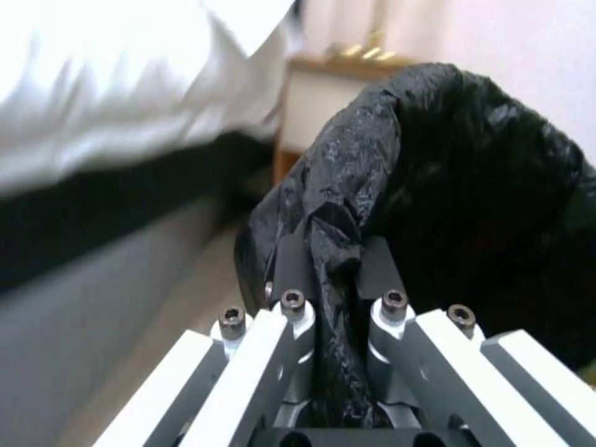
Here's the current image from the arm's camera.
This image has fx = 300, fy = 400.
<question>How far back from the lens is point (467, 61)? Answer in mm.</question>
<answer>Estimated at 867 mm.</answer>
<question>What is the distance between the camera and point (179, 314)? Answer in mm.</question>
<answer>About 668 mm.</answer>
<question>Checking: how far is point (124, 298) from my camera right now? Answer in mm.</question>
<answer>It's about 517 mm away.</answer>
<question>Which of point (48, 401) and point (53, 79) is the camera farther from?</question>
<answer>It would be point (48, 401).</answer>
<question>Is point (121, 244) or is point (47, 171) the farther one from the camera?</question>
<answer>Farther: point (121, 244)</answer>
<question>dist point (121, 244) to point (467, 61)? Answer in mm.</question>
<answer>It's about 932 mm.</answer>
